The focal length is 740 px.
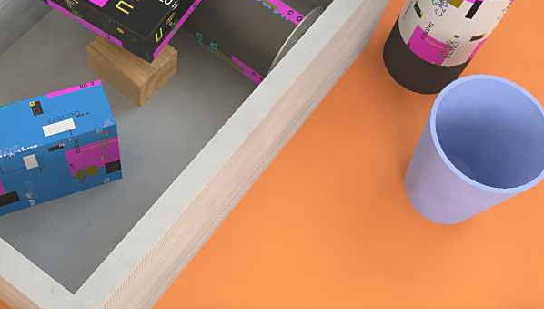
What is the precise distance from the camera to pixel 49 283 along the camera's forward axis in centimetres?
32.8

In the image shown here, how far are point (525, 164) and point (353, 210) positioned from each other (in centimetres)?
11.3

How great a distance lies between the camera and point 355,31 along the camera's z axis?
46.2 centimetres

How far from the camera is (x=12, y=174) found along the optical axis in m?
0.412

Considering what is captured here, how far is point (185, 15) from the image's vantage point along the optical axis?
45.3 centimetres

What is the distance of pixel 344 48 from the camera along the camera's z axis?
1.533 feet

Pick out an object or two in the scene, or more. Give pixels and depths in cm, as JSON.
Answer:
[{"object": "block", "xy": [131, 68], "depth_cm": 47.9}, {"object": "cup", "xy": [481, 147], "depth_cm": 49.7}]

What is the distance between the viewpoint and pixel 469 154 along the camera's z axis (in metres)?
0.508

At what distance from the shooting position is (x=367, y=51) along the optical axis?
1.801ft

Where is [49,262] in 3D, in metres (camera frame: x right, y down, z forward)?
(-0.134, 0.065, 0.448)

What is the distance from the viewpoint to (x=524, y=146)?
462mm

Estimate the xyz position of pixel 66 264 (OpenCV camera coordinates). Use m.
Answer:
(-0.124, 0.067, 0.449)

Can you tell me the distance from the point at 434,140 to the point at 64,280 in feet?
0.768
